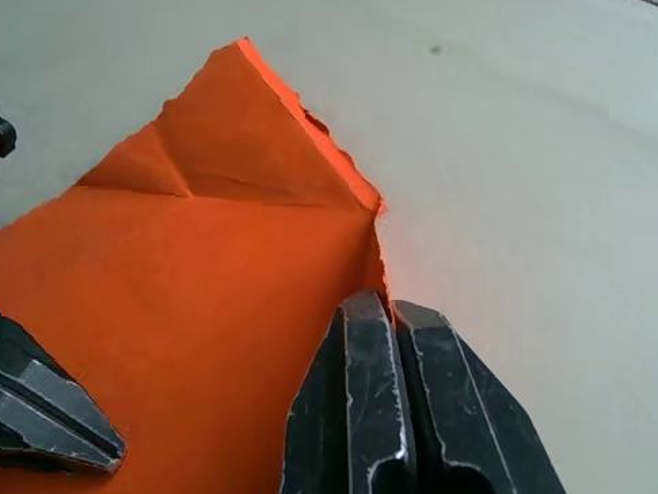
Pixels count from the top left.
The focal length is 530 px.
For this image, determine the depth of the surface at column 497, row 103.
179 mm
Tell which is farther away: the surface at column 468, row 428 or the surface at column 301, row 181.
the surface at column 301, row 181
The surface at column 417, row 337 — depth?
76 mm
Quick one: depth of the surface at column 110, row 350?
138 mm
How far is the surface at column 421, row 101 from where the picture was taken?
186 mm
